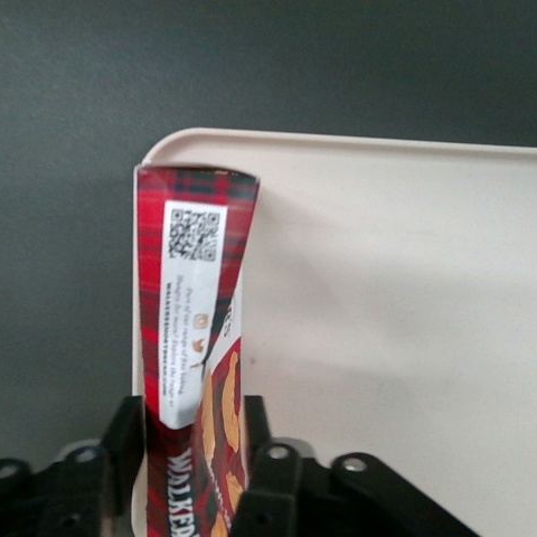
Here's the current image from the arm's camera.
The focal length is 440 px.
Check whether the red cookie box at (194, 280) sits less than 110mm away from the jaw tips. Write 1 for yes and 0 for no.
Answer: 1
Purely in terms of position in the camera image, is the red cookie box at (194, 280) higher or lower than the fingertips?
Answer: higher
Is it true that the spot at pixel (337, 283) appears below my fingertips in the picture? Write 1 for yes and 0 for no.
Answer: 0
